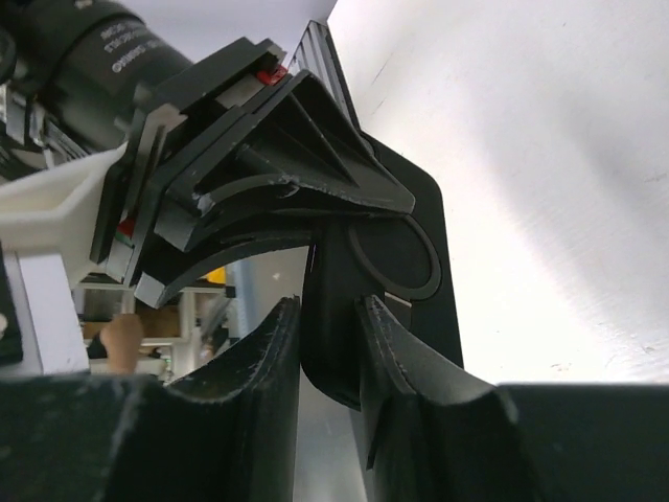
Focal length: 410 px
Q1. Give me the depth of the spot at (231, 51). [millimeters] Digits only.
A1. 150

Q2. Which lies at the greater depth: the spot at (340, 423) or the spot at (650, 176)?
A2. spot at (340, 423)

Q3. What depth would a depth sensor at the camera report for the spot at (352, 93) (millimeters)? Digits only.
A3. 563

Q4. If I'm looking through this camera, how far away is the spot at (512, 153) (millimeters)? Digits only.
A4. 330

